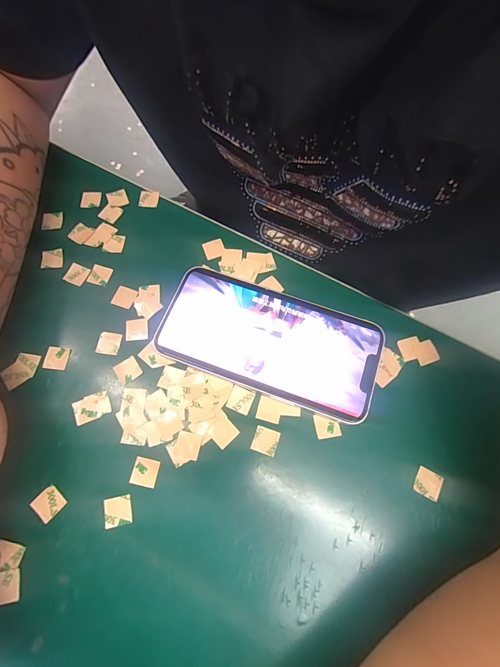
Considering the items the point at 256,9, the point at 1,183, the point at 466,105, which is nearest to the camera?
the point at 466,105

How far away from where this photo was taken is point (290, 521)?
0.614ft

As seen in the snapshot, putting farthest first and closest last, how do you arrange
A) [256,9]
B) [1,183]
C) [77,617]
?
1. [1,183]
2. [77,617]
3. [256,9]

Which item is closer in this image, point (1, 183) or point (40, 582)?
point (40, 582)

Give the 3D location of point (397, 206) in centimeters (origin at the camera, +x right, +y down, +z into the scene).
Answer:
(8.2, -7.0, 17.8)

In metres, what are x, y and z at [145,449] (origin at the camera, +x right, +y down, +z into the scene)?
(-0.064, 0.071, 0.198)

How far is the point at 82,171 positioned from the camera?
0.27 metres

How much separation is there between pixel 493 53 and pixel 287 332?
0.506 feet

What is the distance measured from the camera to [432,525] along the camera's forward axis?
0.608ft

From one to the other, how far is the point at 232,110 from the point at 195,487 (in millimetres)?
225

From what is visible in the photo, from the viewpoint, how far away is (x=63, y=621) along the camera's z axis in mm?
169

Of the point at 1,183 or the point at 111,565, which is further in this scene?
the point at 1,183

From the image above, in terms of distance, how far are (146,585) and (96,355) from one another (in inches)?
5.44

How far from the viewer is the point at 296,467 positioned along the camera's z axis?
19.6 centimetres

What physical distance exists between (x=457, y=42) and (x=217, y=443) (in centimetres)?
21.3

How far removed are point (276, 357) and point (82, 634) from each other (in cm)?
18.1

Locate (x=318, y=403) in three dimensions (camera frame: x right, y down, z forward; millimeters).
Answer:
(43, 44, 202)

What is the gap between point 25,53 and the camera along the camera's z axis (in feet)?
0.66

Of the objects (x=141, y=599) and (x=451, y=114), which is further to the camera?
(x=141, y=599)

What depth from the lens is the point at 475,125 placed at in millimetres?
127

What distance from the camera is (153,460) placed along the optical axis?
19.5 centimetres

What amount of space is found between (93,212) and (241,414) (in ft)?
0.65

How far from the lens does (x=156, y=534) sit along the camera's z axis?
18.3 cm
